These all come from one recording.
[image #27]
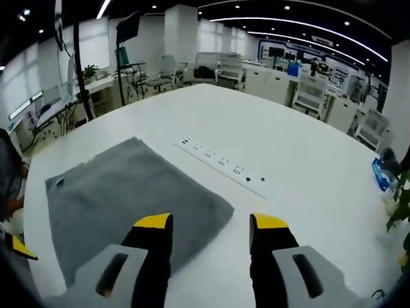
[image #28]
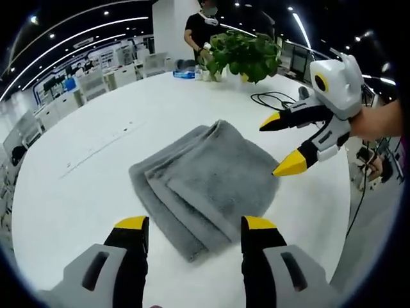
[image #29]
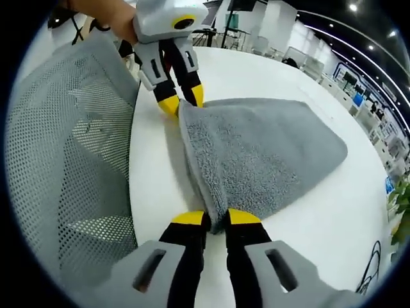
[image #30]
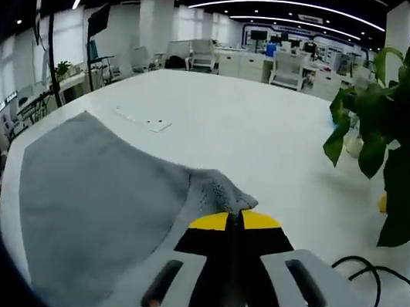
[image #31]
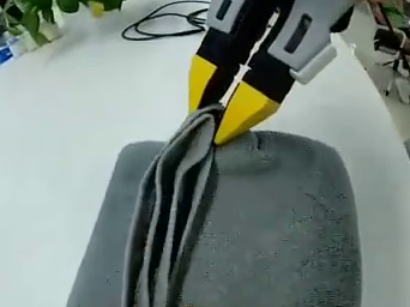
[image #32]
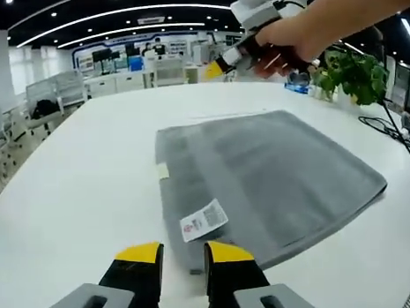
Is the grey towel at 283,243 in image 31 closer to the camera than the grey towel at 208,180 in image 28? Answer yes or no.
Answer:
Yes.
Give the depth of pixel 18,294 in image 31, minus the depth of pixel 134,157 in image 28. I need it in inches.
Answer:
-4.7 inches.
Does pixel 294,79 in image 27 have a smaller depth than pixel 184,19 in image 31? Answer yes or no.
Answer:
No.
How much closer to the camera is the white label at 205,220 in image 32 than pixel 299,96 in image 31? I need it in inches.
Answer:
4.4 inches.
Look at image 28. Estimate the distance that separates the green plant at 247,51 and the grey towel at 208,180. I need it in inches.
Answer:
21.1 inches.
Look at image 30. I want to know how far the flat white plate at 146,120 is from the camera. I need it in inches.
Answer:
17.1 inches.
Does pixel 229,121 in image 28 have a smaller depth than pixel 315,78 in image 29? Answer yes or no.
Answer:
Yes.
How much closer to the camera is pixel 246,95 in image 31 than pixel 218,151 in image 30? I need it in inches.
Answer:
6.5 inches.
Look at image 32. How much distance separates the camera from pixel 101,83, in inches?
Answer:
87.1 inches.
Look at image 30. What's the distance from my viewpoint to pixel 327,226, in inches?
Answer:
6.8 inches.
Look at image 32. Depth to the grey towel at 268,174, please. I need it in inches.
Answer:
10.7 inches.
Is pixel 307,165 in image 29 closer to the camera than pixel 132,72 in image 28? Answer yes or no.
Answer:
Yes.
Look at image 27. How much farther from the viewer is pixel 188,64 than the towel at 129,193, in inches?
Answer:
112.9 inches.
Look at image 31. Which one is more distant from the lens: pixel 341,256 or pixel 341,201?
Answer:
Pixel 341,201.
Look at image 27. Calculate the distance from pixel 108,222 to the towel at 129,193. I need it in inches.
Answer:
3.1 inches.
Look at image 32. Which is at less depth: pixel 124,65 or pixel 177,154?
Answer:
Pixel 177,154.
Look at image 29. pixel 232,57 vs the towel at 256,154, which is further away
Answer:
Pixel 232,57.
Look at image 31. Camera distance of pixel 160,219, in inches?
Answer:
5.5 inches.
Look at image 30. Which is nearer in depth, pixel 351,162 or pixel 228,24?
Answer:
Pixel 351,162.
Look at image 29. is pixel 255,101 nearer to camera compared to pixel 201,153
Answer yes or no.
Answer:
No.
